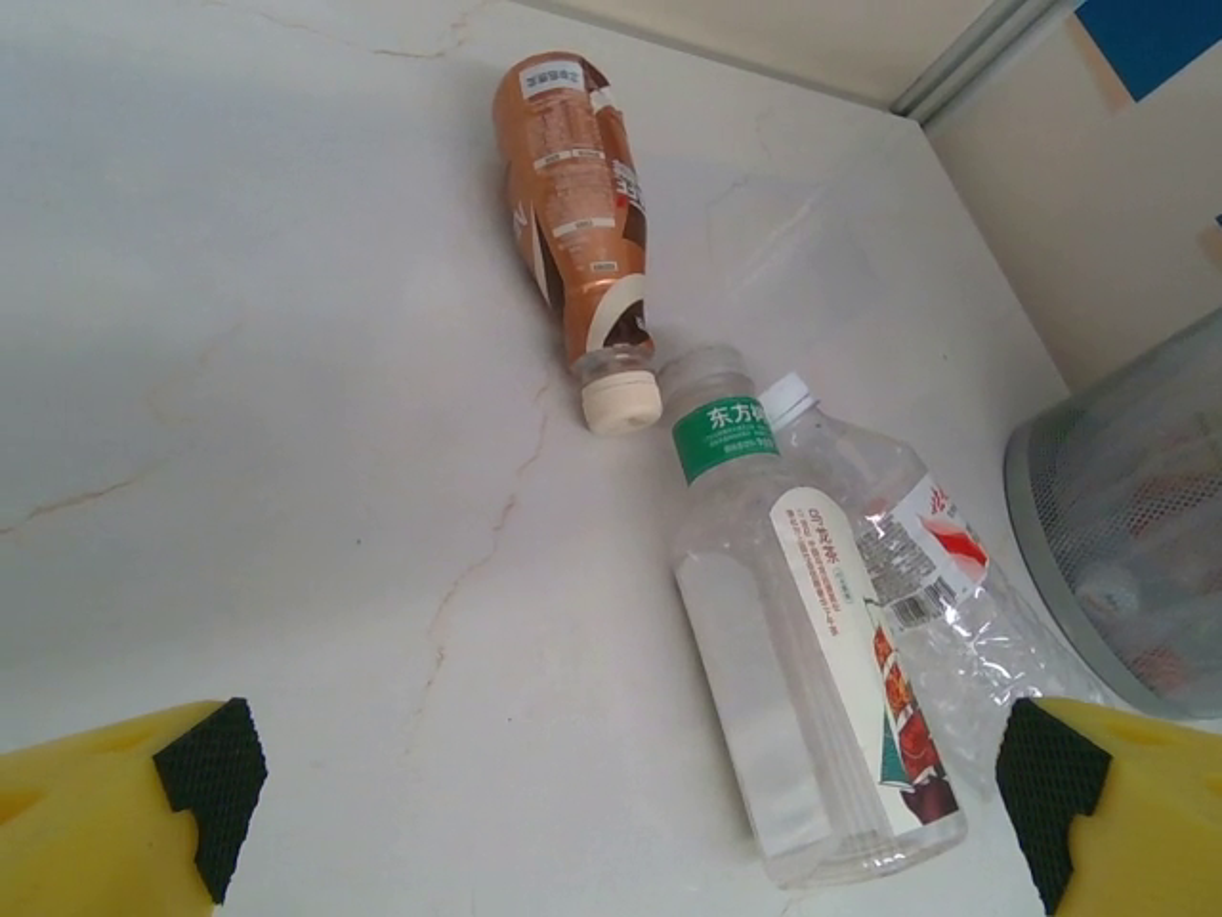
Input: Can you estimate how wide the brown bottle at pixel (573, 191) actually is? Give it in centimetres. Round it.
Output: Something like 5 centimetres.
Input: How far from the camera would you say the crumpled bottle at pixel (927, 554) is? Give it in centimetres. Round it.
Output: 30 centimetres from the camera.
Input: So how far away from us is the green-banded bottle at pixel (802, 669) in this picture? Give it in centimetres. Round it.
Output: 25 centimetres or so.
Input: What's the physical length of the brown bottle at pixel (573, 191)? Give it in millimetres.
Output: Probably 166 millimetres.
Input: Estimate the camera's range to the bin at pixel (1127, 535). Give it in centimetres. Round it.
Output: Around 40 centimetres.
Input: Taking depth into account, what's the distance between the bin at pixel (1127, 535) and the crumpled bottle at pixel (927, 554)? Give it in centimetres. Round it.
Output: Just about 18 centimetres.
